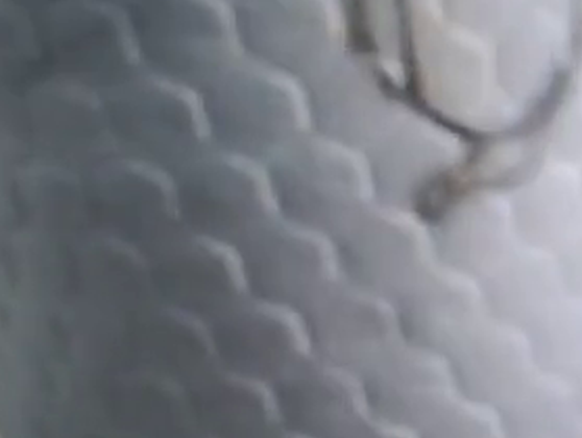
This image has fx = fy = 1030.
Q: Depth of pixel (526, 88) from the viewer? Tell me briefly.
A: 7.2 centimetres.
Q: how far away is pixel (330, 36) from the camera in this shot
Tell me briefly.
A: Maybe 6.7 centimetres.
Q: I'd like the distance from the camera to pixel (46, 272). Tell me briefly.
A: 8.1 centimetres.
